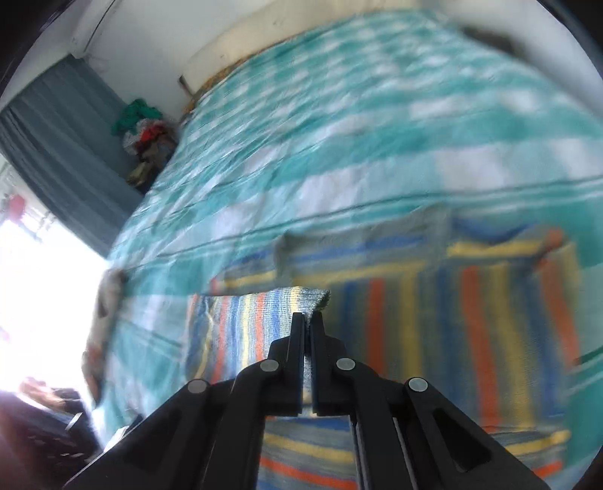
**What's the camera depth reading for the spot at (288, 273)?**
22.8 centimeters

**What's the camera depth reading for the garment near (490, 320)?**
11.6 centimeters

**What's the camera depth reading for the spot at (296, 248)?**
23.8 centimeters

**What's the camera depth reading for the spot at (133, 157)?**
154.1 centimeters

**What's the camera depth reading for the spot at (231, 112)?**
93.4 centimeters

